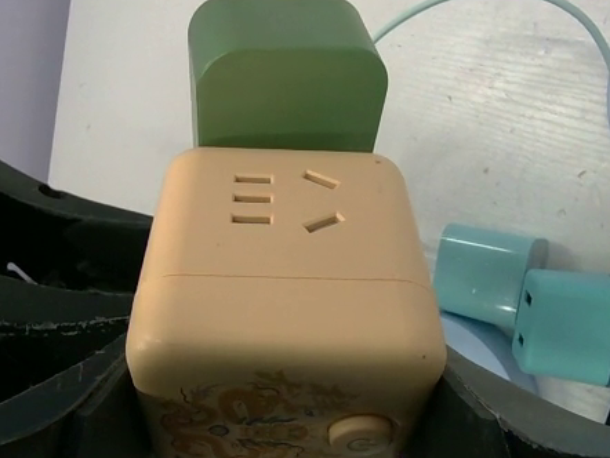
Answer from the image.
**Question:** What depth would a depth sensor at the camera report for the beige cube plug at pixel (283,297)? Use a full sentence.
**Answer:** Along the camera's viewing axis, the beige cube plug at pixel (283,297) is 0.093 meters out.

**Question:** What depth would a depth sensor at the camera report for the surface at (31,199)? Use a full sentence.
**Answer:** Along the camera's viewing axis, the surface at (31,199) is 0.172 meters out.

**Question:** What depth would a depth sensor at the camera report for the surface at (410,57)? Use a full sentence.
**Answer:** Along the camera's viewing axis, the surface at (410,57) is 0.304 meters out.

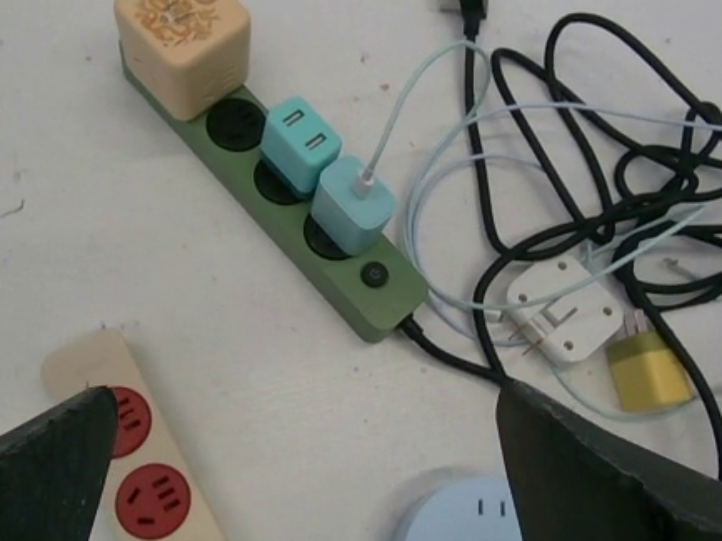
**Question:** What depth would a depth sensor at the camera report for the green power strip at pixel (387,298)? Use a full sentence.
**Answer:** Along the camera's viewing axis, the green power strip at pixel (387,298) is 0.379 meters out.

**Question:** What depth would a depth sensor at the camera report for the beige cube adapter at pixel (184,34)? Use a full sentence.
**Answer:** Along the camera's viewing axis, the beige cube adapter at pixel (184,34) is 0.339 meters out.

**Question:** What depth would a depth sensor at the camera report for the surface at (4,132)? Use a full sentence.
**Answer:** Along the camera's viewing axis, the surface at (4,132) is 0.393 meters out.

